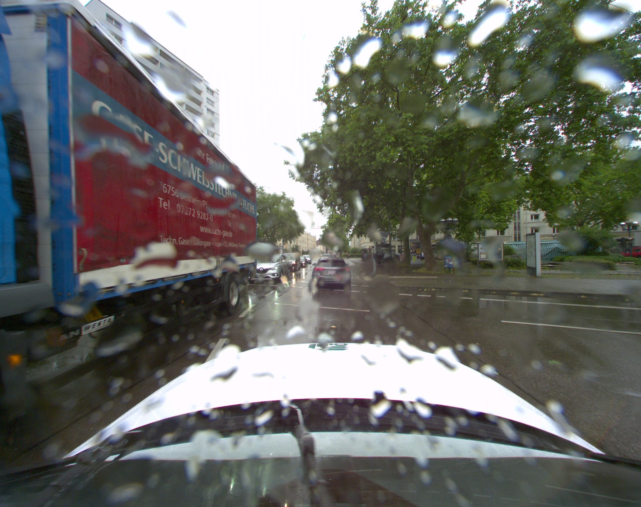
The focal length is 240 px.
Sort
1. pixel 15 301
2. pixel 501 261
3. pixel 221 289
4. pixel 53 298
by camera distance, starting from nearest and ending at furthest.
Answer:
pixel 15 301
pixel 53 298
pixel 221 289
pixel 501 261

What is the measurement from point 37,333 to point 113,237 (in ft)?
3.14

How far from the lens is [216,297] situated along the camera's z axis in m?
5.62

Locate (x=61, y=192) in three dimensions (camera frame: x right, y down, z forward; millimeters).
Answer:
(-2474, -548, 2254)

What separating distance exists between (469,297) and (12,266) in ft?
34.2

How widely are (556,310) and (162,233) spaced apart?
9.45 meters

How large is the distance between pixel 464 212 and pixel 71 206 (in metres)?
26.1

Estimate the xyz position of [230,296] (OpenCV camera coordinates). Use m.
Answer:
(-2.40, 1.11, 6.08)

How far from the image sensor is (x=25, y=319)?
5.85 feet

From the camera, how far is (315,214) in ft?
101

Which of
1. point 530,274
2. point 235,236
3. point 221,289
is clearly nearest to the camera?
point 221,289

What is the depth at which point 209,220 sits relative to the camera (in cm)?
472

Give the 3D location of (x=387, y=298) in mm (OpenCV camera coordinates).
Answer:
(2263, 1655, 8692)

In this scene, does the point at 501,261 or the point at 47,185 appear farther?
the point at 501,261

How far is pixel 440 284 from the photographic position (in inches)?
463

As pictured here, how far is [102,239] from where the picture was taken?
2.38 metres

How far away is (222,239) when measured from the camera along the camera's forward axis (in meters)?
5.38

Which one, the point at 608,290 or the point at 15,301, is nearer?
the point at 15,301

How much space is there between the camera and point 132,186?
9.13 ft

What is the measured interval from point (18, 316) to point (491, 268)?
22.5 m

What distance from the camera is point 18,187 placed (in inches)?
73.1

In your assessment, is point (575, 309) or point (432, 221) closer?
point (575, 309)

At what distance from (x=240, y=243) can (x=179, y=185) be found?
3.02 meters
